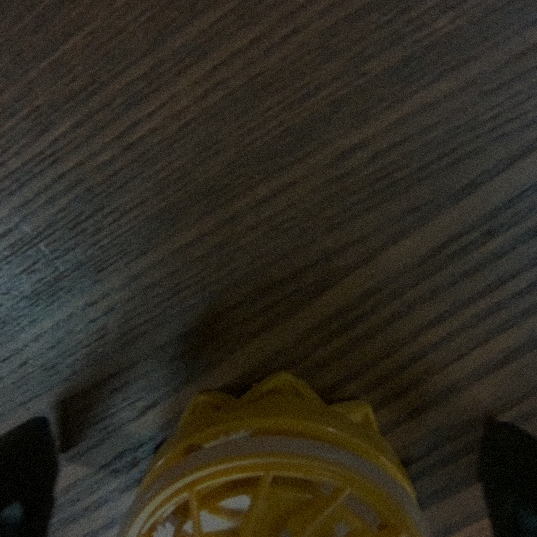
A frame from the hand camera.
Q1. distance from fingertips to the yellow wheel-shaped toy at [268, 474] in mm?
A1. 23

